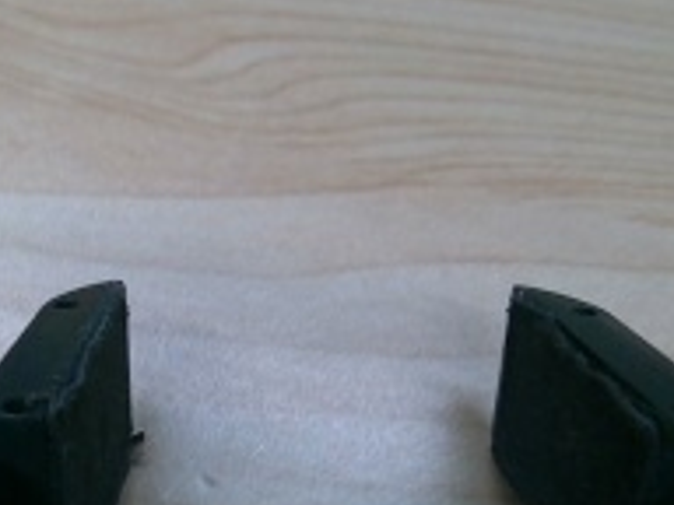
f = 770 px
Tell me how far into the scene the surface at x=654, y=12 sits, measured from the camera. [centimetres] 16.5 centimeters
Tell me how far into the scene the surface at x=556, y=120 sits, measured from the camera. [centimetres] 14.5 centimeters
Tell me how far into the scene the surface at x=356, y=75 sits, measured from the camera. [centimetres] 14.8 centimeters
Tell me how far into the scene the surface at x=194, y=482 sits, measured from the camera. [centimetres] 10.0 centimeters
